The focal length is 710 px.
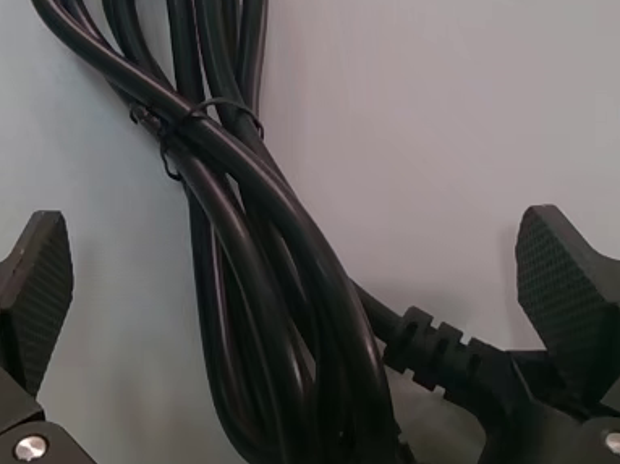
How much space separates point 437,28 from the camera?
18.4 centimetres

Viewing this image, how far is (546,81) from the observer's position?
0.180 m

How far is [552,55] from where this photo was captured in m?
0.180

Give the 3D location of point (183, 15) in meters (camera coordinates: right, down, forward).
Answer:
(-0.031, -0.054, 0.170)

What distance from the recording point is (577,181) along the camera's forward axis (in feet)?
0.583

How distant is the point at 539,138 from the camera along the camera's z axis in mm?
179

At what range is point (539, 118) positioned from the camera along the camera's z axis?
0.179 meters

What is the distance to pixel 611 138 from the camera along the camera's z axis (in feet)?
0.582

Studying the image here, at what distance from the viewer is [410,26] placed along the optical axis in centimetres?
18.5

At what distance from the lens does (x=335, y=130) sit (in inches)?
7.18
